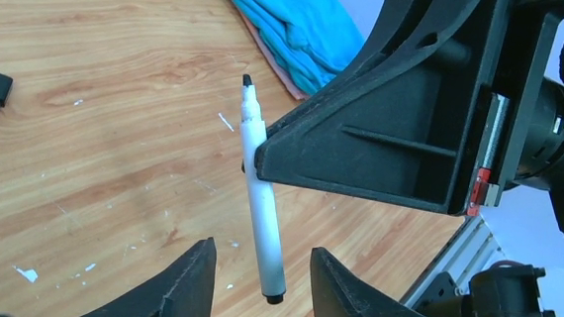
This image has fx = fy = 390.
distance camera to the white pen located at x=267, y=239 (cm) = 14.3
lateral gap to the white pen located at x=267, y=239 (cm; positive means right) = 0.2
